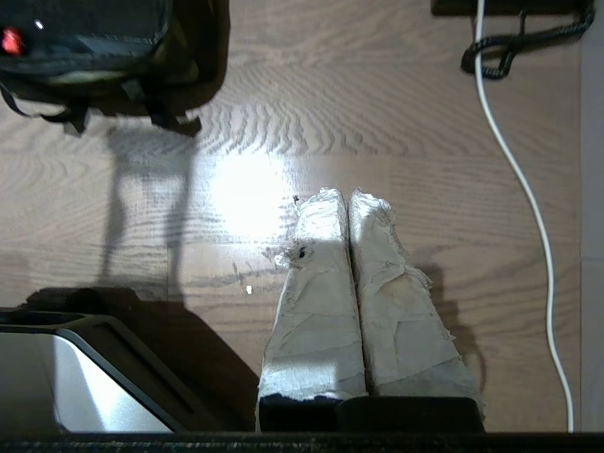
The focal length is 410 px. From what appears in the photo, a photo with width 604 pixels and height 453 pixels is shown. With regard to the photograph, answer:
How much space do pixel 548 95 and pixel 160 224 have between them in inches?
23.42

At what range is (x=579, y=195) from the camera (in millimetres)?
569

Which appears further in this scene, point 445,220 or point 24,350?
point 445,220

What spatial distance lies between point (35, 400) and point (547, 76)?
751 millimetres

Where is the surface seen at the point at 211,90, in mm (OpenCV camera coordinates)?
(-134, -200, 601)

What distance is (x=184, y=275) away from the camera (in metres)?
0.60

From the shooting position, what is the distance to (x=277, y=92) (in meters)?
0.60

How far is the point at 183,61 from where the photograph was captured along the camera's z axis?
507 millimetres

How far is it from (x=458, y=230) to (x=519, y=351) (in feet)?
0.64

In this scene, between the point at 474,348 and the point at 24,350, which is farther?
the point at 474,348

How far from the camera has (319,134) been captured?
0.59 m

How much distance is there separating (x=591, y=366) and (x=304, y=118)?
1.745ft

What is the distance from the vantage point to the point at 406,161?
0.59 m

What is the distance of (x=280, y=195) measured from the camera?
59.7 centimetres

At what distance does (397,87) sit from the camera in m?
0.59

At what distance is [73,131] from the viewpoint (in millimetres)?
606

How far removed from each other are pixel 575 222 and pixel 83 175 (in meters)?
0.72

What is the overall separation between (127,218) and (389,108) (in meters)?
0.42

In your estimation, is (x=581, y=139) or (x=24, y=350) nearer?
(x=24, y=350)

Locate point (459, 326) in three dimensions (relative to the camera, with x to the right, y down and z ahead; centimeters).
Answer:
(22.9, 14.6, 58.2)

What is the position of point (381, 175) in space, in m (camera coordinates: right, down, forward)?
(0.116, -0.074, 0.590)
